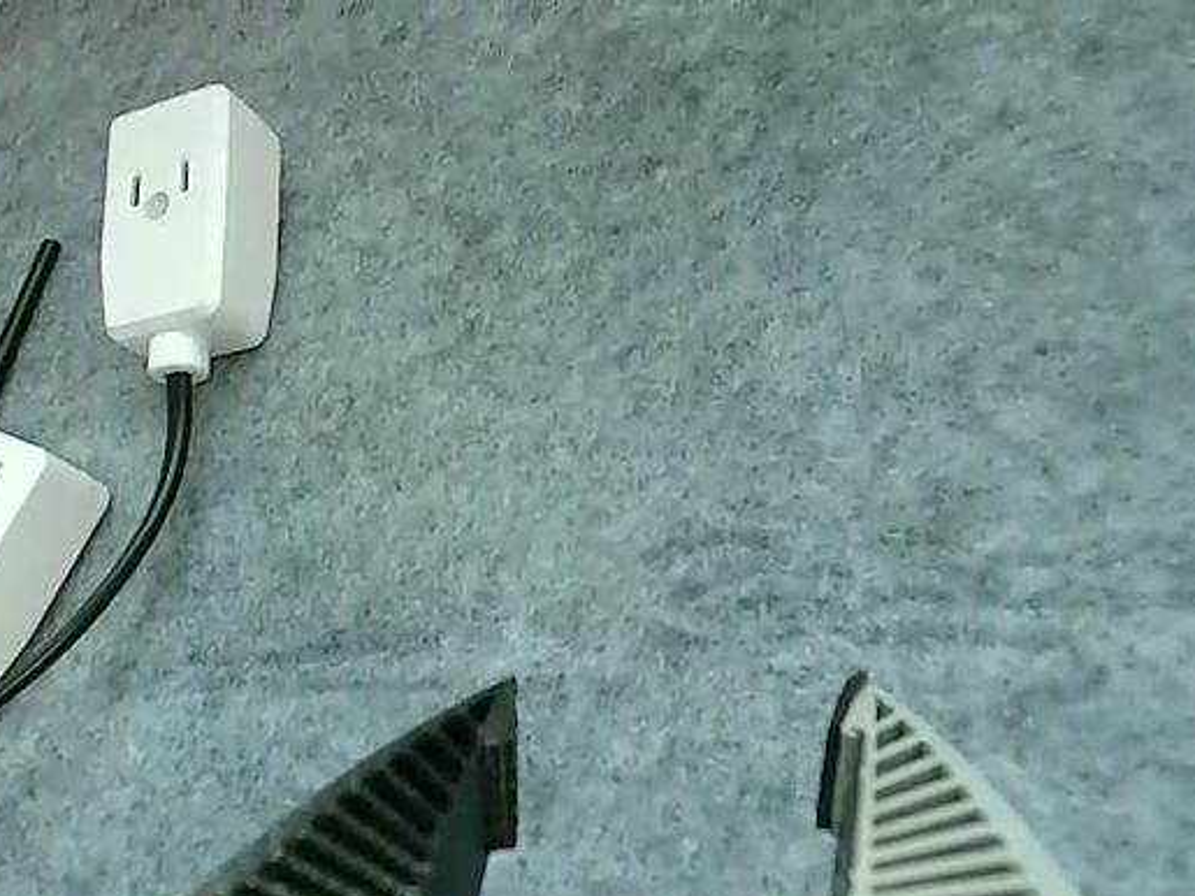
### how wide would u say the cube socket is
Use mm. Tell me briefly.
Roughly 33 mm.

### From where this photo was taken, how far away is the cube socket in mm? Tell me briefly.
It's 197 mm away.

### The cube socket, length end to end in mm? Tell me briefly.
About 57 mm, I think.

